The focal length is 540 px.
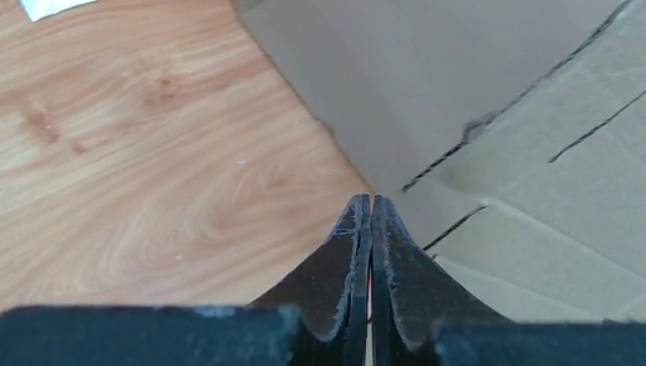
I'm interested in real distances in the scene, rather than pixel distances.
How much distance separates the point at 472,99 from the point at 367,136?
10.1cm

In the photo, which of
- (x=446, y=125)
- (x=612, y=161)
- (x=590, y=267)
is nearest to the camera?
(x=612, y=161)

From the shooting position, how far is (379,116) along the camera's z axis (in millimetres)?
446

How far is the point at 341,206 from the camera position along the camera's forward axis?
435 mm

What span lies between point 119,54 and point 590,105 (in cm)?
38.1

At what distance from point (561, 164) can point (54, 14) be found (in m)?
0.407

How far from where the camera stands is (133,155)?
0.418 m

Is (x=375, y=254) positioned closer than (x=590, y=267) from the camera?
Yes

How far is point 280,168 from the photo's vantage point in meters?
0.432

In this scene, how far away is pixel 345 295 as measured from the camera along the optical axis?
0.083 metres

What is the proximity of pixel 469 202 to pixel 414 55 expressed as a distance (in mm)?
333

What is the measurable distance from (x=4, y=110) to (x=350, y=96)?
256 mm

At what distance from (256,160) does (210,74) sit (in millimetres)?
78

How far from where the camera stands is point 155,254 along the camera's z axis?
1.357 ft

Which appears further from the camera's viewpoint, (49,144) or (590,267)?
(49,144)

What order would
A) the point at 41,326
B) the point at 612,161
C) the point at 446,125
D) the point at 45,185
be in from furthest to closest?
the point at 446,125 > the point at 45,185 > the point at 612,161 > the point at 41,326

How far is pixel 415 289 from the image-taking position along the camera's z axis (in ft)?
0.277

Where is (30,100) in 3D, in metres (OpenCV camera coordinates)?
(-0.213, -0.062, 0.413)

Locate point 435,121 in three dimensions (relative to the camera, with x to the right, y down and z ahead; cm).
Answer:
(9.6, -5.3, 45.2)

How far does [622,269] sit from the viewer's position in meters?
0.192

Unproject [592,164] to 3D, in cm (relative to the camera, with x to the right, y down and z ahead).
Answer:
(7.5, -0.5, 14.4)

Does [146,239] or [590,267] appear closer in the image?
[590,267]

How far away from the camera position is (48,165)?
0.410 m
